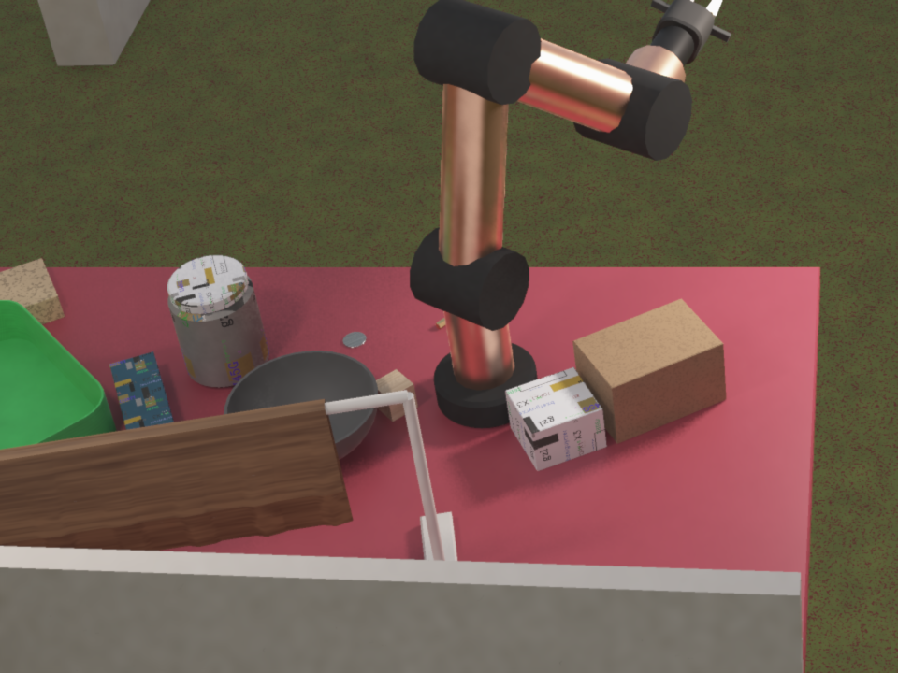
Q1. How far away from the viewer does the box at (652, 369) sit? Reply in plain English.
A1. Seen from the camera, the box at (652, 369) lies at a depth of 1.84 metres.

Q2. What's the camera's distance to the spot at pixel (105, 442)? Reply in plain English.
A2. The distance between the lens and the spot at pixel (105, 442) is 1.62 metres.

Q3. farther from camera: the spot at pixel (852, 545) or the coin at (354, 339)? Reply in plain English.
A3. Of the spot at pixel (852, 545) and the coin at (354, 339), the one sitting further away is the spot at pixel (852, 545).

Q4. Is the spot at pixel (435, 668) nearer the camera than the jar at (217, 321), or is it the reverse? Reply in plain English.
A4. Out of the spot at pixel (435, 668) and the jar at (217, 321), closest to the camera is the spot at pixel (435, 668).

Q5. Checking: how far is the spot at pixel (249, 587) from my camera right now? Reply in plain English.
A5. From where the picture was taken, the spot at pixel (249, 587) is about 1.30 metres away.

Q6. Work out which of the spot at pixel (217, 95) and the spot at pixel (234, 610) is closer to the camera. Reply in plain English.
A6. The nearer to the camera, of the spot at pixel (217, 95) and the spot at pixel (234, 610), is the spot at pixel (234, 610).

